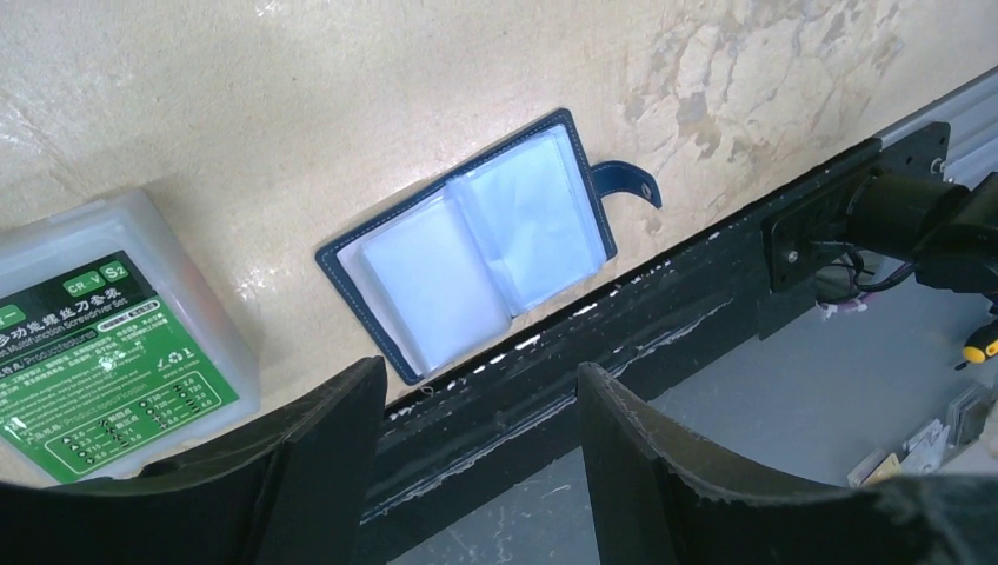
> Is the green label at pixel x=112, y=379 less than 98 mm away from the gripper tips or not?
A: Yes
B: No
B
> Is the card holder at pixel x=497, y=236 less than 200 mm from the gripper's fingertips?
A: No
B: Yes
B
